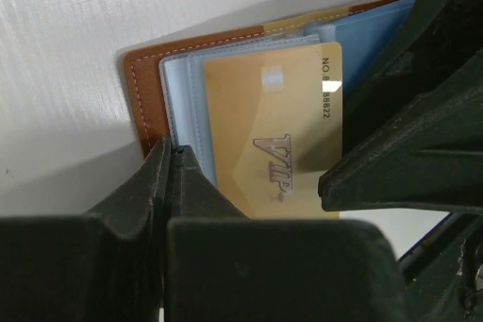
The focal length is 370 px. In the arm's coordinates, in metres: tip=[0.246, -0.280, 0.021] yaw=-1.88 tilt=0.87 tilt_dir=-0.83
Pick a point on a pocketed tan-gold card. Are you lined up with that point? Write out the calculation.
Pocketed tan-gold card: at (274, 100)
Where the gripper would land if it went straight down: (169, 149)
Offset right in the picture ≈ 0.030 m
Offset up in the picture ≈ 0.022 m
Picture right, in the arm's axes = (cos(yaw), sin(yaw)) = (cos(-1.88), sin(-1.88)) = (-0.304, -0.953)
Picture up, in the arm's axes = (-sin(yaw), cos(yaw)) = (0.953, -0.304)
Move = offset right * picture right + offset up * picture up = 0.030 * (-0.304, -0.953) + 0.022 * (0.953, -0.304) = (0.012, -0.035) m
Goal = tip + move = (0.246, -0.280) + (0.012, -0.035) = (0.258, -0.315) m
Distance to move = sqrt(0.012^2 + (-0.035)^2) = 0.037 m
Lined up (within 0.02 m)? 0.037 >= 0.02, so no
